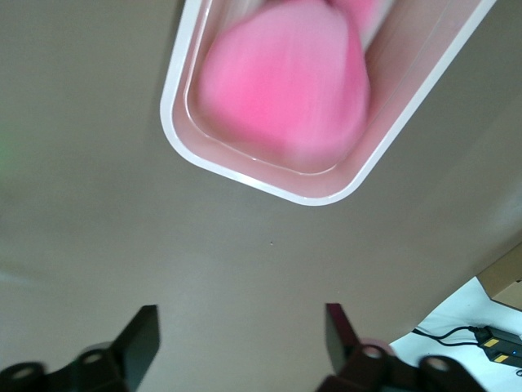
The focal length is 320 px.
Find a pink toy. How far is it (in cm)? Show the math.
Pixel: (283, 82)
Opposite edges: (199, 86), (368, 86)
Apparent span = 368 - 199 = 169 px
Physical span ~ 19.3 cm
Depth = focal length * physical span / apparent span = 320 * 19.3 / 169 = 36.5 cm
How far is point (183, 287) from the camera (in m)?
0.691
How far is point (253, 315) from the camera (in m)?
0.745
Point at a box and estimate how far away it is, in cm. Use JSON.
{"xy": [501, 279], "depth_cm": 60.9}
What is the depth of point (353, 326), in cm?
76.0
